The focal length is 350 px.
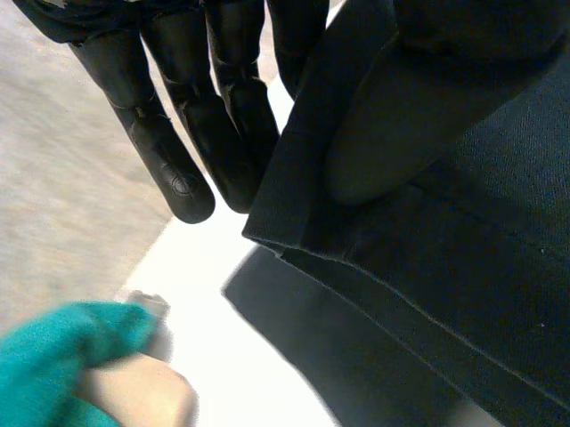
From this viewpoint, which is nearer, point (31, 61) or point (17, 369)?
point (17, 369)

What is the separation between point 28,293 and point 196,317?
1.216 ft

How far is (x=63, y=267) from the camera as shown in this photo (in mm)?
595

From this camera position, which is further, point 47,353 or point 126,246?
point 126,246

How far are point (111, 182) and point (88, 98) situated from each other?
0.151 m

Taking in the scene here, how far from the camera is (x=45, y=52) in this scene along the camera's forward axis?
1.871ft

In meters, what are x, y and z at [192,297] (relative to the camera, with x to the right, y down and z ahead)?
(-0.112, 0.098, 0.419)

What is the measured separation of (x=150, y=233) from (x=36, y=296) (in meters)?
0.206

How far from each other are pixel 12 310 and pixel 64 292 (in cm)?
7.4

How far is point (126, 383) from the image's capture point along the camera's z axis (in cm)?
27.7

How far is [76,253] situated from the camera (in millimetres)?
604

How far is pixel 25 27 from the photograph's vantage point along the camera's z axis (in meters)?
0.555

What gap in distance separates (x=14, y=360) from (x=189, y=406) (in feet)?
0.445

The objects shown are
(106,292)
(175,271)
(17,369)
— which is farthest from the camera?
(106,292)

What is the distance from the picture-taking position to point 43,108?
570mm

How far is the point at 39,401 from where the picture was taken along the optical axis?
226mm

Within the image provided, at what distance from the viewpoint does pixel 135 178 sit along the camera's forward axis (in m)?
0.656

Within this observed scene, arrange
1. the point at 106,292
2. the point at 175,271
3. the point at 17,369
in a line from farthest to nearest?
the point at 106,292 > the point at 175,271 > the point at 17,369

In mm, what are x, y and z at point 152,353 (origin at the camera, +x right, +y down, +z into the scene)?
(-153, 158, 400)

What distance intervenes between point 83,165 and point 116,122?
0.097 meters

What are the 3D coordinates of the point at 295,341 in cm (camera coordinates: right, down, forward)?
(0.7, 9.4, 26.3)

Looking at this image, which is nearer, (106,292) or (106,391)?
(106,391)

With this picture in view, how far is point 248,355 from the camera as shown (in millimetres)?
289
